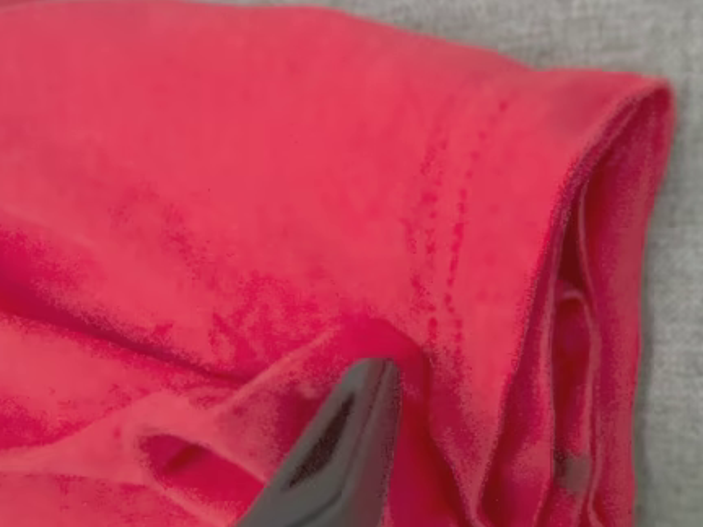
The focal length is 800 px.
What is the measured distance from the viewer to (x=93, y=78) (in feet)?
0.517

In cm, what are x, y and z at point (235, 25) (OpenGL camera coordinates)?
(-1.8, 3.8, -13.9)

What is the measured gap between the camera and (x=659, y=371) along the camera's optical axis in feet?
0.356

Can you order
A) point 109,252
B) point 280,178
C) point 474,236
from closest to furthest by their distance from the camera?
1. point 474,236
2. point 280,178
3. point 109,252

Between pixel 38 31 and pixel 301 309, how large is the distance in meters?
0.076

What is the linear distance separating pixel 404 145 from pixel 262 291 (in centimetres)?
4.2

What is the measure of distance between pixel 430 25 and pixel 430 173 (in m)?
0.034

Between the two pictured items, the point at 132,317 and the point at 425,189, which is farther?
the point at 132,317

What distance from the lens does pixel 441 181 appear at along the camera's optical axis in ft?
0.354

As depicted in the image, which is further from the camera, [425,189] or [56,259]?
[56,259]

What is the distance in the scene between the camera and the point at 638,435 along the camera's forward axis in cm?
11.1

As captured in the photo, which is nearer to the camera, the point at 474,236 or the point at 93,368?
the point at 474,236

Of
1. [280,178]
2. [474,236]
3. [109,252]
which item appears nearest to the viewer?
[474,236]

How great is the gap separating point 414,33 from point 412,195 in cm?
3.5

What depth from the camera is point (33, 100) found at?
6.60 inches

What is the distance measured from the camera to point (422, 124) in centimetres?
11.2

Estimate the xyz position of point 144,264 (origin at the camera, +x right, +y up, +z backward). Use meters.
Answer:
(-0.037, 0.000, -0.159)

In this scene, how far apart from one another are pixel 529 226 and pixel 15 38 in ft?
0.383

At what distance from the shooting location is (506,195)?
10.1cm

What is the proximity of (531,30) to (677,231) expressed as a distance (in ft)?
0.126

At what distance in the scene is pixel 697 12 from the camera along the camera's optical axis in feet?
0.349

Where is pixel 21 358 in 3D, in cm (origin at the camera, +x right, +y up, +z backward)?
(-6.5, -2.0, -17.8)

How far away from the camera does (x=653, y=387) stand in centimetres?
10.9
